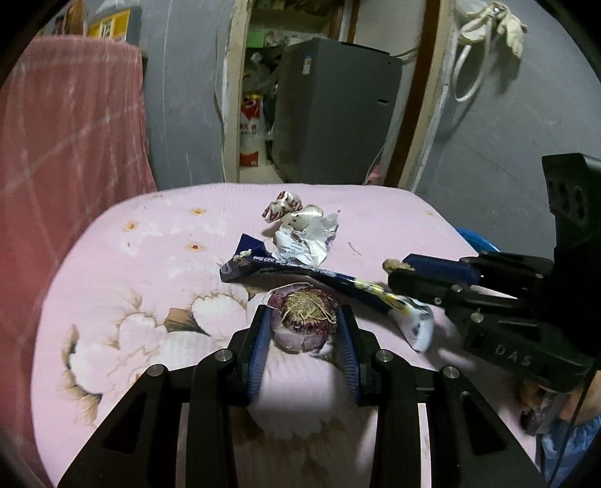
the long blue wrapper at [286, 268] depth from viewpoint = 14.2 centimeters
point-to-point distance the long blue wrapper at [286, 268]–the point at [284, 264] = 0.8 centimeters
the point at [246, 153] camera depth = 141.0 centimeters
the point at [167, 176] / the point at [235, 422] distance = 65.6 centimeters
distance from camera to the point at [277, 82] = 113.0 centimeters
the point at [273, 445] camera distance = 7.6 centimeters
